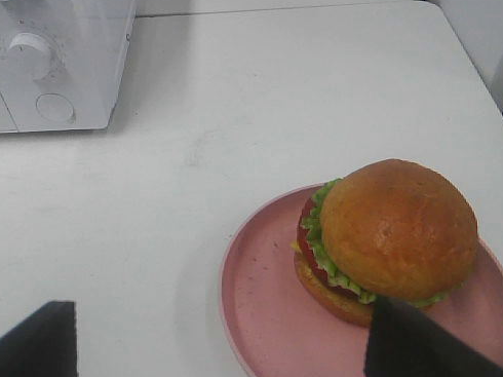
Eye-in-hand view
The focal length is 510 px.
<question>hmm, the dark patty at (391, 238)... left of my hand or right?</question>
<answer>right</answer>
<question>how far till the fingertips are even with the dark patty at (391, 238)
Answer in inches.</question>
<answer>7.2 in</answer>
